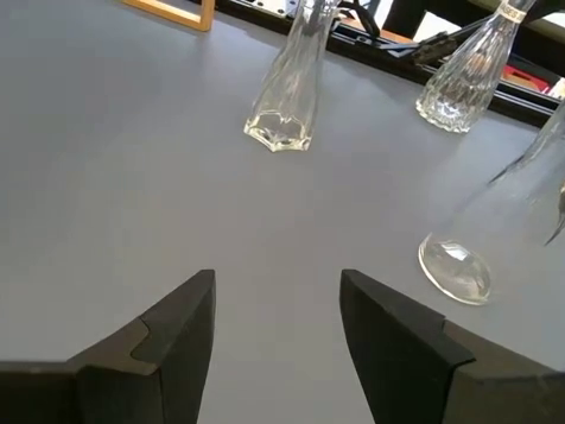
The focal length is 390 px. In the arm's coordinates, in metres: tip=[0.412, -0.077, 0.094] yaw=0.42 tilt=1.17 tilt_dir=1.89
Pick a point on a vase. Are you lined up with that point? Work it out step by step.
Vase: at (513, 217)
Where the gripper would land if lowered vertically: (213, 410)
Error right in the picture ≈ 0.154 m
Error up in the picture ≈ 0.091 m
Picture right, in the arm's axes = (cos(yaw), sin(yaw)) = (cos(0.42), sin(0.42)) = (0.913, 0.408)
Picture up, in the arm's axes = (-sin(yaw), cos(yaw)) = (-0.408, 0.913)
Move = error right · picture right + error up · picture up = 0.154 · (0.913, 0.408) + 0.091 · (-0.408, 0.913) = (0.103, 0.146) m
Goal = tip + move = (0.412, -0.077) + (0.103, 0.146) = (0.515, 0.069) m
Length of the move = √(0.103² + 0.146²) = 0.179 m
Lined up (within 0.02 m)? 0.179 ≥ 0.02, so no
